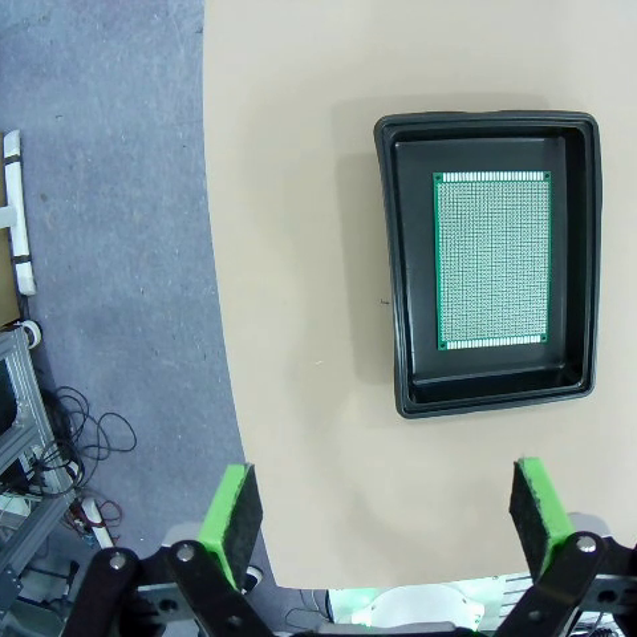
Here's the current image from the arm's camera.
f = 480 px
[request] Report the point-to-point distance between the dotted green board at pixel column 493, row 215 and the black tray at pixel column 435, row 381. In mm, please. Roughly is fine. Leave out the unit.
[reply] 121
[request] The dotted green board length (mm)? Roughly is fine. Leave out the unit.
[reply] 119
